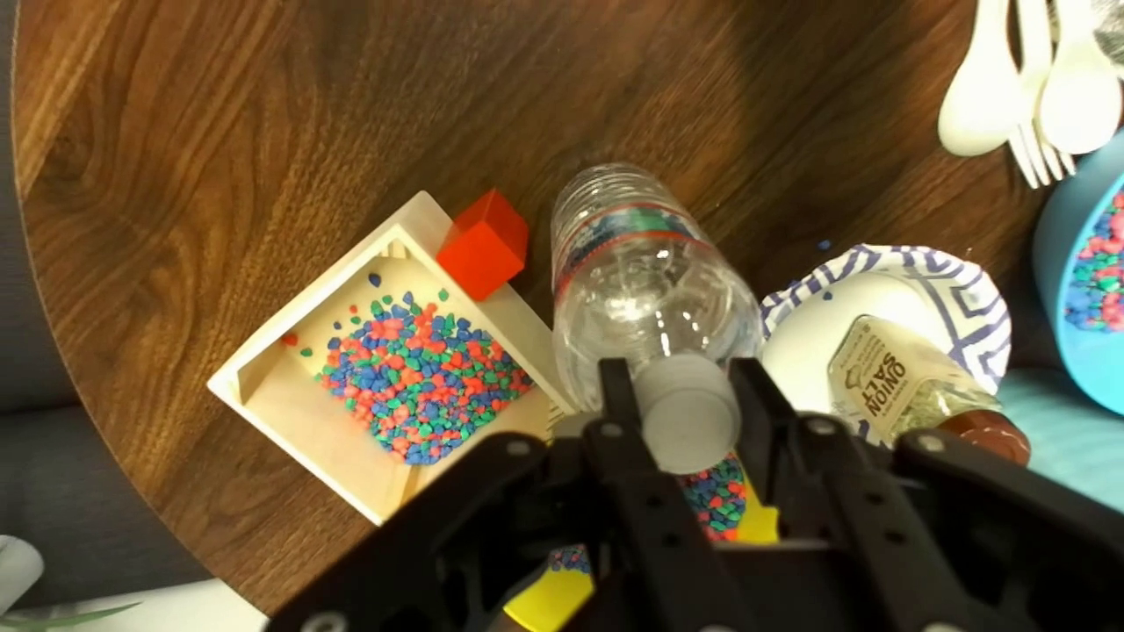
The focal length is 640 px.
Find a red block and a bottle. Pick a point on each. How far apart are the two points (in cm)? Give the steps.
Red block: at (481, 255), depth ≈ 29.1 cm
Bottle: at (657, 308), depth ≈ 18.5 cm
Offset in the image plane ≈ 6.9 cm
Depth offset = 29.1 - 18.5 = 10.6 cm
Straight-line distance = sqrt(offset in the image plane^2 + depth offset^2) = sqrt(6.9^2 + 10.6^2) = 12.6 cm
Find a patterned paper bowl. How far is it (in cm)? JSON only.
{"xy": [907, 283], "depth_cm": 35.8}
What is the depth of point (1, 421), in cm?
106.1
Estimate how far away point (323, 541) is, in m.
0.445
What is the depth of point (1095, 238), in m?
0.336
